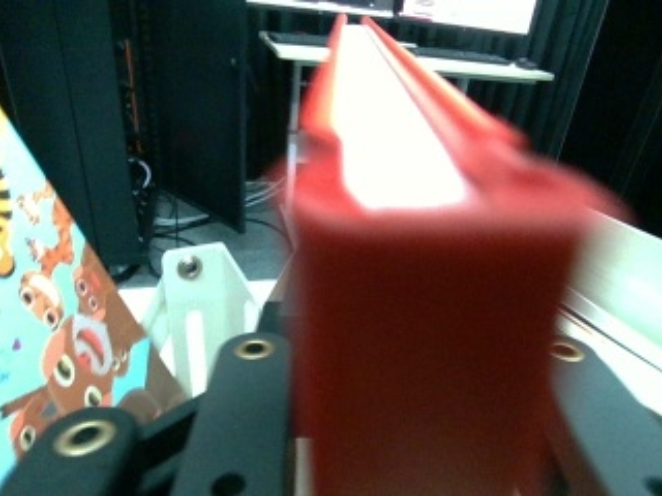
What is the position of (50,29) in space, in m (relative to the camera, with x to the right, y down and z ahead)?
(-0.684, -0.533, 1.103)

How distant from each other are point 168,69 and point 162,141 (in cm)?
27.2

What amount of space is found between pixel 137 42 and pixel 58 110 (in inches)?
20.73

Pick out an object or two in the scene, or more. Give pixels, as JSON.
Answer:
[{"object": "book", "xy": [420, 311]}]

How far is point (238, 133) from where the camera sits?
1421mm

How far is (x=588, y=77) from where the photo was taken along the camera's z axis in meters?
1.41

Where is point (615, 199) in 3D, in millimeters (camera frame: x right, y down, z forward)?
(1033, -176, 1596)

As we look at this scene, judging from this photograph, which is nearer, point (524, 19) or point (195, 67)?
point (195, 67)

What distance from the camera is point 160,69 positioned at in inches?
61.15

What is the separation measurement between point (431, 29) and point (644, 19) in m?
0.86

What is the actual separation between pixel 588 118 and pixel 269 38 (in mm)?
1154

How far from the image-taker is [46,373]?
0.392 feet

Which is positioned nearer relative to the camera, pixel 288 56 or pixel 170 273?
pixel 170 273

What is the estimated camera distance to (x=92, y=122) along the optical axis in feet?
4.01

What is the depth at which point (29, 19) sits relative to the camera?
1.08 meters

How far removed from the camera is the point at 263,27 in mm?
1798

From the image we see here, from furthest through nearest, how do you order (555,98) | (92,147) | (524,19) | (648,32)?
1. (555,98)
2. (524,19)
3. (648,32)
4. (92,147)

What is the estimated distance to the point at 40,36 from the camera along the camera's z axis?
3.617 feet
